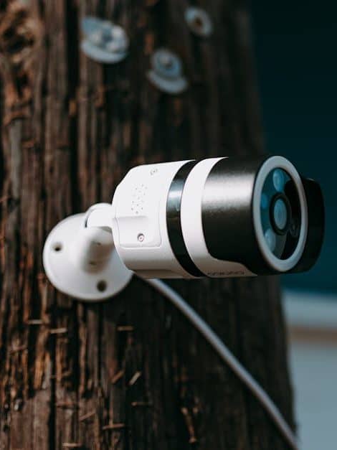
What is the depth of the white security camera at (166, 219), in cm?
51.9
